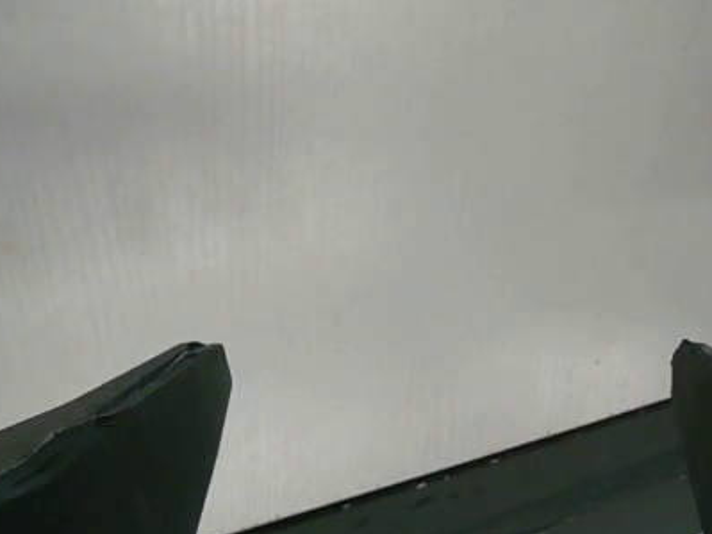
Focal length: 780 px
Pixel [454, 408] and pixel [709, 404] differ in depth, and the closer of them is pixel [709, 404].
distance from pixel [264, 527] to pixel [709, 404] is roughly two hundred eighty millimetres
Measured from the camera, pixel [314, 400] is three hundred forty-one millimetres away.
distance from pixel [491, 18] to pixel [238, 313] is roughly one hundred fifty-four millimetres
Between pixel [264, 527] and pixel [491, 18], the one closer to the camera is pixel [491, 18].
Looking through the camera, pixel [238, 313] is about three hundred nine millimetres away.
